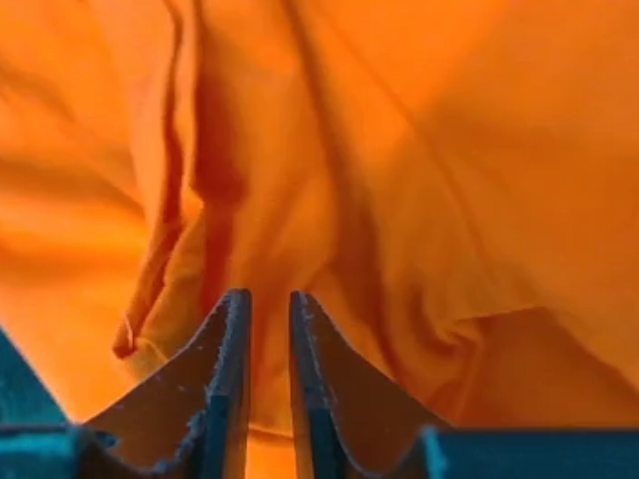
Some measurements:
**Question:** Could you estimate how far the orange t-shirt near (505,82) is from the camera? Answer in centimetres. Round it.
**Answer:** Close to 16 centimetres.

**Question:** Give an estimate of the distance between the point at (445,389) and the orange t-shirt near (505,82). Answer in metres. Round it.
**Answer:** Around 0.07 metres, point to point.

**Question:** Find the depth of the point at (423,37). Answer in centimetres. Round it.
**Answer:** It's 17 centimetres away.

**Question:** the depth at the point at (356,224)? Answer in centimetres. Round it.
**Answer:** Depth: 17 centimetres.

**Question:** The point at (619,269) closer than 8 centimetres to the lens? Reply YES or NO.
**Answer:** NO

